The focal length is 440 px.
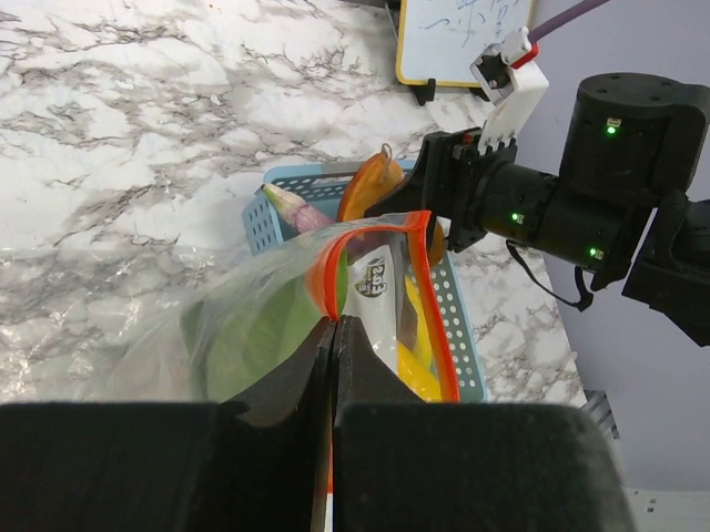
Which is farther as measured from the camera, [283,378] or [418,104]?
[418,104]

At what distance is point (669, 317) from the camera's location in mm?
264

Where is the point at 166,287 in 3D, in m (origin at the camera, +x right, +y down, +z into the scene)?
(-0.177, 0.014, 0.400)

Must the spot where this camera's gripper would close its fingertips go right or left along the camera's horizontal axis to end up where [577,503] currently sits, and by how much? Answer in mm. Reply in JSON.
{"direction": "right", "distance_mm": 22}

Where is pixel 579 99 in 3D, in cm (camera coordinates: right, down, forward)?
(13.0, -10.2, 25.4)

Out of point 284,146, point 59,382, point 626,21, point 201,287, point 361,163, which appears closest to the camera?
point 59,382

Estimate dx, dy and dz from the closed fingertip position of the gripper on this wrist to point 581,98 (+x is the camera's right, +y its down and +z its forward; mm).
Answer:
(137, -120, 102)

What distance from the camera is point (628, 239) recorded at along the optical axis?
10.99 inches

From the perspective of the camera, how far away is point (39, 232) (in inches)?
13.80

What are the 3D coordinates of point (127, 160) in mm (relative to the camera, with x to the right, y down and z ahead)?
(-215, -103, 399)

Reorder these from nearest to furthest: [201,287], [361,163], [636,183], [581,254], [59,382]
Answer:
[636,183]
[581,254]
[59,382]
[201,287]
[361,163]

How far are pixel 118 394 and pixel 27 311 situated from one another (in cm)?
9.4

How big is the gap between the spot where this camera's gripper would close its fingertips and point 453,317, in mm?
377

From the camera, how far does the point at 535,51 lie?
0.952 ft

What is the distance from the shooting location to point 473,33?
650 mm

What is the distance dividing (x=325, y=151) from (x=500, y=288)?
350 millimetres

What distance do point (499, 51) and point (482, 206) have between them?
0.108m

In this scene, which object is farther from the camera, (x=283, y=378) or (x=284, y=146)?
(x=284, y=146)

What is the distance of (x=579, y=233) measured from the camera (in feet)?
0.949

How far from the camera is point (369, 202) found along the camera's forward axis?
439 millimetres

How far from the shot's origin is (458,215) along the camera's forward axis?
33.9 cm

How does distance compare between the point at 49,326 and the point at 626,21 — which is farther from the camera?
the point at 626,21

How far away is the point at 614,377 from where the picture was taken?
0.764 m

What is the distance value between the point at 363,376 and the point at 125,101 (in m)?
0.428

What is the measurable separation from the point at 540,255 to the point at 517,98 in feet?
1.693

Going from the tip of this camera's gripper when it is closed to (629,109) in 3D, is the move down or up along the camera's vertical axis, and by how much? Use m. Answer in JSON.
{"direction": "up", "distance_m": 0.108}

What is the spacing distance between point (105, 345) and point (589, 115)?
1.297 ft
